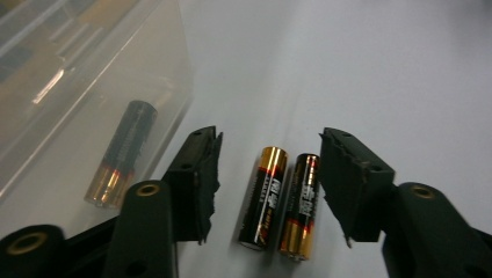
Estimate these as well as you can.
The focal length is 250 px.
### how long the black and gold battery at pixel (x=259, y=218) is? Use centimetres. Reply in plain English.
Maybe 5.0 cm.

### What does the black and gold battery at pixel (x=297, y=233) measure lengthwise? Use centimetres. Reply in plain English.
Approximately 4.9 cm.

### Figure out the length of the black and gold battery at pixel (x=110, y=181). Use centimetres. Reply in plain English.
Roughly 4.9 cm at its longest.

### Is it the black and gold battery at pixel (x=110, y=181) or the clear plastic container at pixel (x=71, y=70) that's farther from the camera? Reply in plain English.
The clear plastic container sits farther back.

